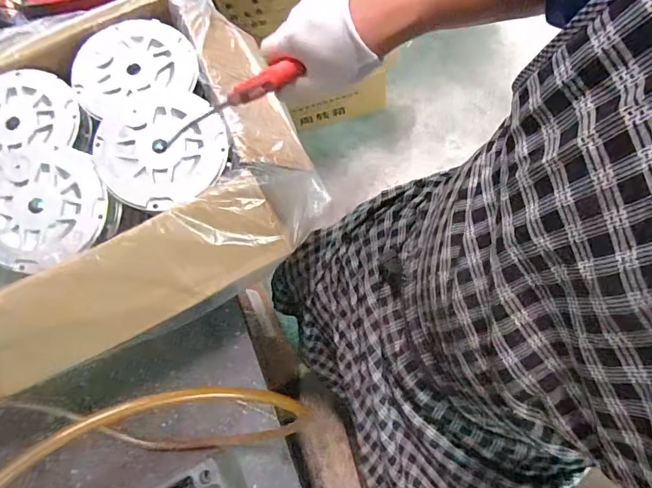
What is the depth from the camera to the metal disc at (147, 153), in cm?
45.1
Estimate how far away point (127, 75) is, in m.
0.47
